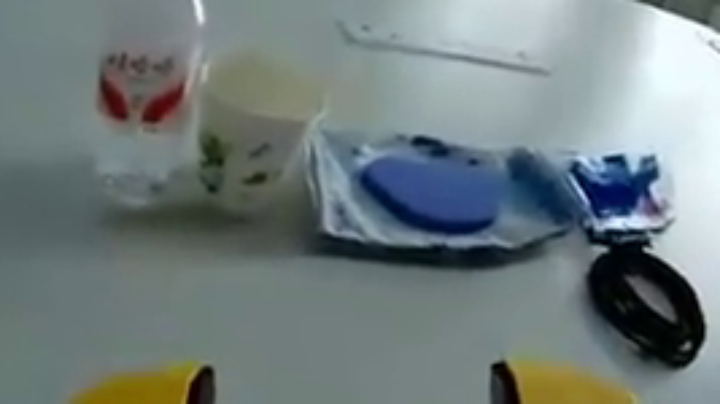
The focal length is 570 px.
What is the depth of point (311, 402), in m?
0.247
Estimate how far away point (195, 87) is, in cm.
29.2
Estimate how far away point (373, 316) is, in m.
0.304
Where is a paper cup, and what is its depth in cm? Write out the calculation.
Position in the image: (262, 109)
Endpoints: (211, 199), (279, 64)
Size in pixels = √((279 − 211)² + (199 − 64)²) = 151 px
Actual size ≈ 9.0 cm
Depth = focal length × actual size / size in pixels = 570 × 9.0 / 151 = 34.0 cm
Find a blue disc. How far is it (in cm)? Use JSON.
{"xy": [454, 197], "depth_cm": 40.0}
